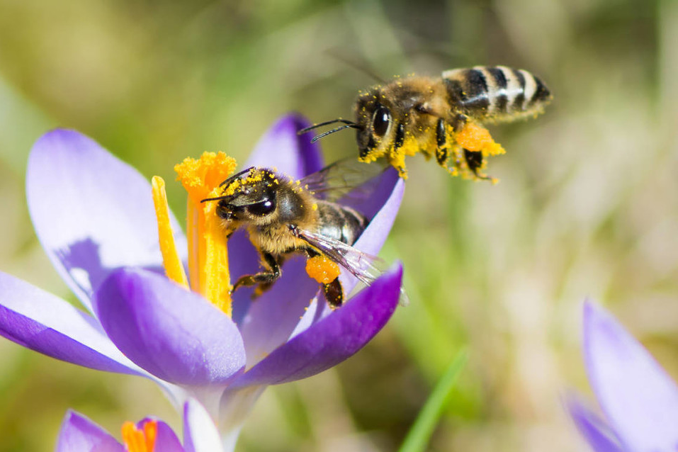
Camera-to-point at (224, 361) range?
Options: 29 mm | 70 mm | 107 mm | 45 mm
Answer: 70 mm
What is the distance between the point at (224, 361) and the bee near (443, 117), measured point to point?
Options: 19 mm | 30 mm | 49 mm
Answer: 30 mm
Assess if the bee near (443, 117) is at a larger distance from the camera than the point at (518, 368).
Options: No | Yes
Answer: No
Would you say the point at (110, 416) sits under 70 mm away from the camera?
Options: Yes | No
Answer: No
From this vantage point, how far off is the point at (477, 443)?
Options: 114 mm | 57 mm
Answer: 114 mm
